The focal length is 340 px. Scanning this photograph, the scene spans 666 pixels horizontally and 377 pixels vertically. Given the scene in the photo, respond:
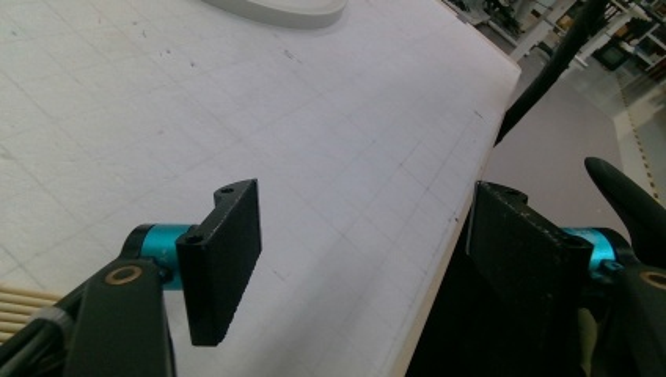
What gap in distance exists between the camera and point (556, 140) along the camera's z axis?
2.318m

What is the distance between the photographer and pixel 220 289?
75 millimetres

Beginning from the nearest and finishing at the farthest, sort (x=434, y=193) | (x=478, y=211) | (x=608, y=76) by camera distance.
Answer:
(x=478, y=211)
(x=434, y=193)
(x=608, y=76)

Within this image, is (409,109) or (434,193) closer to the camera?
(434,193)

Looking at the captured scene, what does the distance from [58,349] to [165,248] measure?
0.97 inches

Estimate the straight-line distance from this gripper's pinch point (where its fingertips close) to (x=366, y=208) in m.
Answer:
0.077

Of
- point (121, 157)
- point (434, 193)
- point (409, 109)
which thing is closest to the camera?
point (121, 157)

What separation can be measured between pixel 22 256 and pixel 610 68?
5.827m

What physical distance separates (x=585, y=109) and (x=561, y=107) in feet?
1.634

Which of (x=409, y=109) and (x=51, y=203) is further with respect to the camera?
(x=409, y=109)

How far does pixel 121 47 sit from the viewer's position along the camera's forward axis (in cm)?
17.6

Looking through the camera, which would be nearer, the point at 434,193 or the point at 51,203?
the point at 51,203

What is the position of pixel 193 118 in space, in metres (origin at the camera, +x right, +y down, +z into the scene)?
(-0.070, -0.035, 0.171)

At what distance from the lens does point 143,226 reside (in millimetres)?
80

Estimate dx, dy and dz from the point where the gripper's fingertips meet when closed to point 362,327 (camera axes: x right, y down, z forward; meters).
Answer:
(0.003, 0.053, 0.034)

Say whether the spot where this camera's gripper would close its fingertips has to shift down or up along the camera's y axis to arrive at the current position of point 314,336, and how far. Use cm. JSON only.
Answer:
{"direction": "down", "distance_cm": 5.2}

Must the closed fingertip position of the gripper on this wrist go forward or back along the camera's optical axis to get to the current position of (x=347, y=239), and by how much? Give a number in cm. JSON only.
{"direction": "forward", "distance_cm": 5.8}

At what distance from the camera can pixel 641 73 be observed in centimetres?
415.1

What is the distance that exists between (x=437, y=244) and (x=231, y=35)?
188 mm

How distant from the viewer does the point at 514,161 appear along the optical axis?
1.856 m

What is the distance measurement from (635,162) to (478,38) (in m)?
3.258

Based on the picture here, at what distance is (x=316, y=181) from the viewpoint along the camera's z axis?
184 mm

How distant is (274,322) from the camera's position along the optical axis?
0.132m

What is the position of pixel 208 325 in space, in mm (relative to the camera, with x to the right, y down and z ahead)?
(-27, 29, 73)

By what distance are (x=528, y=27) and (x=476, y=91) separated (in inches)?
142.12

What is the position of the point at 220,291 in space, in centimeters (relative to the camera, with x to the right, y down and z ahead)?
(-2.5, 2.3, 7.5)

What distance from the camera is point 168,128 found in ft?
0.528
